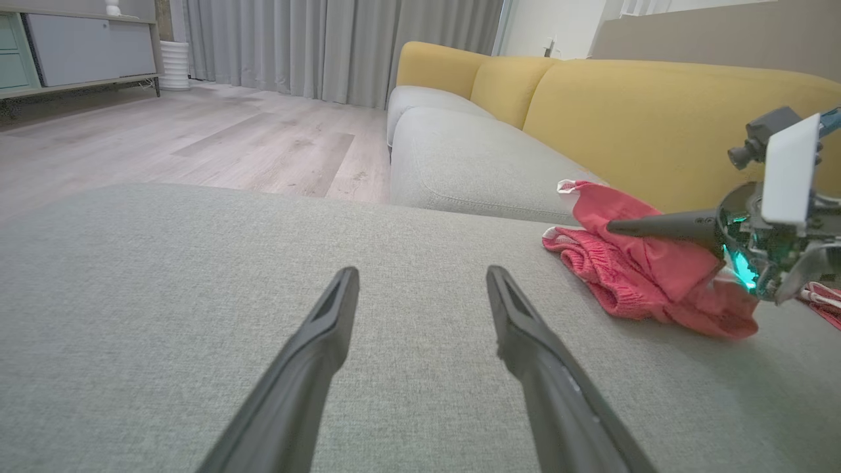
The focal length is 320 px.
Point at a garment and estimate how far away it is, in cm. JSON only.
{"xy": [655, 278], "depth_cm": 25.4}
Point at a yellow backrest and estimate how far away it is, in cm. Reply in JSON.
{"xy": [644, 119], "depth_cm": 83.2}
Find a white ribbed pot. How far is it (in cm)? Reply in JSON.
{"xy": [173, 50], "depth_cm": 238.4}
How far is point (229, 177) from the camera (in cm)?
129.0
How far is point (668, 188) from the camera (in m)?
0.732
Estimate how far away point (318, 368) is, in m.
0.073
